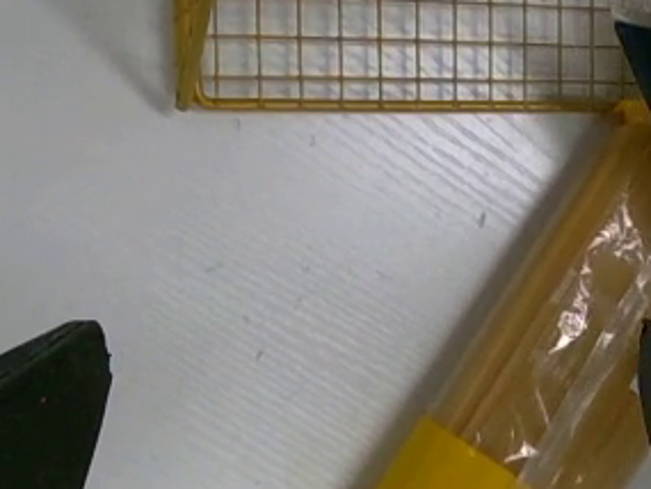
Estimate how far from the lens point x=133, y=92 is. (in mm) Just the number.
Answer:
277
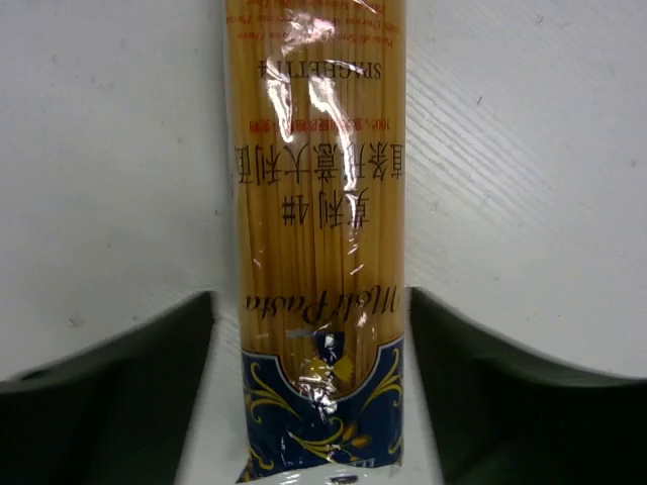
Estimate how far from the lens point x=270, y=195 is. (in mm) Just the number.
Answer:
144
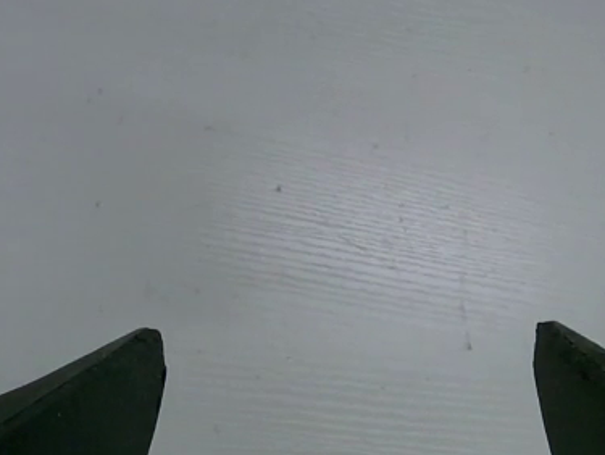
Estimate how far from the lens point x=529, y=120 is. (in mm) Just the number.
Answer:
340
